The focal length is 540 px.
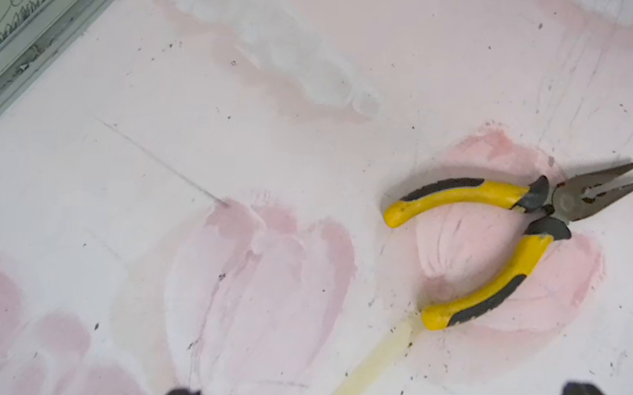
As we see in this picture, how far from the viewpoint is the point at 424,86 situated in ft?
1.017

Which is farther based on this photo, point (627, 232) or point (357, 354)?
point (627, 232)

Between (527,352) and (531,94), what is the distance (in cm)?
14.0

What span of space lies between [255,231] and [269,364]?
0.193 ft

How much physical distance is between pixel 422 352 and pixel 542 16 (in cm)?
21.1

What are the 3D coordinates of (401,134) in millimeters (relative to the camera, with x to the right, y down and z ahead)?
(49, -34, 303)

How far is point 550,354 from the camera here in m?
0.287

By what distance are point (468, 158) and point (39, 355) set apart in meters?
0.226

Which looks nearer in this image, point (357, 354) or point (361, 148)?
point (357, 354)

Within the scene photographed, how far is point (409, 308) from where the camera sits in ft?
0.934

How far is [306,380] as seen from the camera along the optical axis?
0.895 ft

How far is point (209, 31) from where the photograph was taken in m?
0.303

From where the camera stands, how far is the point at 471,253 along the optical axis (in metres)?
0.293

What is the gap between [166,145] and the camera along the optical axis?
28.9 cm

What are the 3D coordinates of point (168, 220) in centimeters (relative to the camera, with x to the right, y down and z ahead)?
(-7.1, 0.8, 28.2)

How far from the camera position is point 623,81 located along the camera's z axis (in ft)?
1.067

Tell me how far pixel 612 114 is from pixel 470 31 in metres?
0.103

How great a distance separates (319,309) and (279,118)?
0.096 m

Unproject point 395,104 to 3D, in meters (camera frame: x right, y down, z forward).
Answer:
(0.046, -0.051, 0.306)

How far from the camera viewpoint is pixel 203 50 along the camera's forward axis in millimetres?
301

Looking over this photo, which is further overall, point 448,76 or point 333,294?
point 448,76
